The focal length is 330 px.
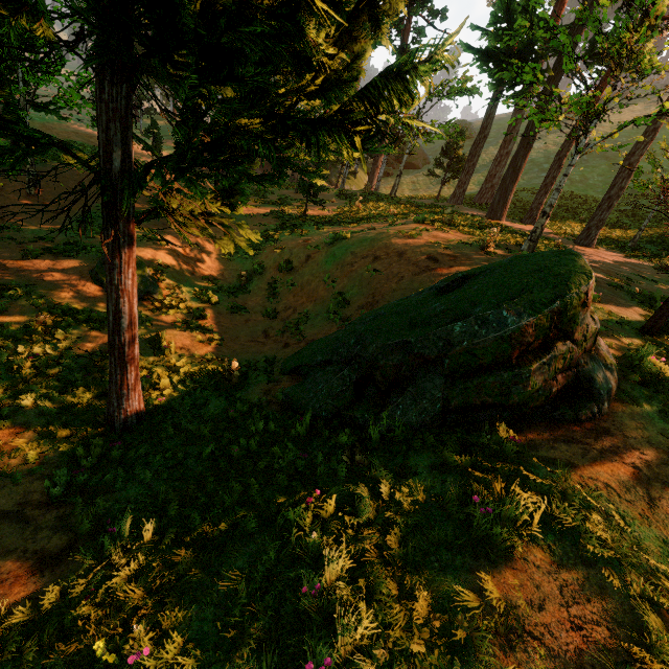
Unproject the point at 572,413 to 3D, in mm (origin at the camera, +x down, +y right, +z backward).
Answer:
(1104, 3327, -4680)

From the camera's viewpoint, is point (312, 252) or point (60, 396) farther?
point (312, 252)

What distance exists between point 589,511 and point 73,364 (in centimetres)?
953

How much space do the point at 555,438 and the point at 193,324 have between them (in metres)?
9.55

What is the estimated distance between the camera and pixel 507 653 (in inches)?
106

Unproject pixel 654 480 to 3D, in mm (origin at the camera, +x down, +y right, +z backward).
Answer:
(1711, 3760, -3926)

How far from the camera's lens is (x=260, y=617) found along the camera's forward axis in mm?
2975

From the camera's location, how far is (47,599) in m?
3.56

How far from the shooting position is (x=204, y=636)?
3.00 meters

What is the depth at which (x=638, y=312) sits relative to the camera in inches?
340

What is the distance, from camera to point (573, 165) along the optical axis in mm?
10602

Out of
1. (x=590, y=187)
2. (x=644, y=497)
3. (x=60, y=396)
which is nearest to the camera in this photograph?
(x=644, y=497)

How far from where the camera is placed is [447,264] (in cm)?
957

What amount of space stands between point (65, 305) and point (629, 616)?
1209cm

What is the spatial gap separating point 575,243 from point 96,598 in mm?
20751

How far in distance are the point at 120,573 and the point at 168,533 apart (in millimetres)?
603

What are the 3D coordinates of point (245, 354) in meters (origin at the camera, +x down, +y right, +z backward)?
(0.60, -2.63, -9.84)

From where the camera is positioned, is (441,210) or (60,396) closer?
(60,396)

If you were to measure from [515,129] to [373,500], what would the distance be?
31083 millimetres

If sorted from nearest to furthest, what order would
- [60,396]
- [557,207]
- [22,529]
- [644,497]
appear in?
[644,497] → [22,529] → [60,396] → [557,207]

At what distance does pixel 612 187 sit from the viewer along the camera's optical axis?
15305 mm

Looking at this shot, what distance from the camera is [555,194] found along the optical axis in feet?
36.0
